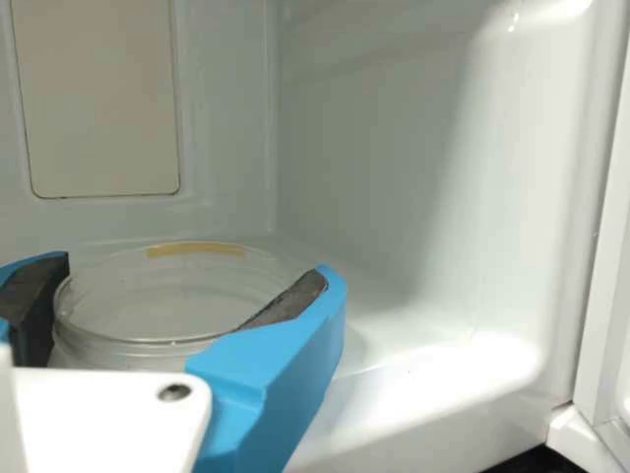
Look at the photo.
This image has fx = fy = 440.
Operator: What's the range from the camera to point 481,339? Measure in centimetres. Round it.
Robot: Approximately 19 centimetres.
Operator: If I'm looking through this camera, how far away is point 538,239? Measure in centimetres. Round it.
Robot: The depth is 16 centimetres.
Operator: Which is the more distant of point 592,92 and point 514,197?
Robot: It would be point 514,197.
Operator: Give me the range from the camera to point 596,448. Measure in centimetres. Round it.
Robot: Somewhere near 16 centimetres.
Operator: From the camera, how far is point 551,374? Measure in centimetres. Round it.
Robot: 17 centimetres from the camera.
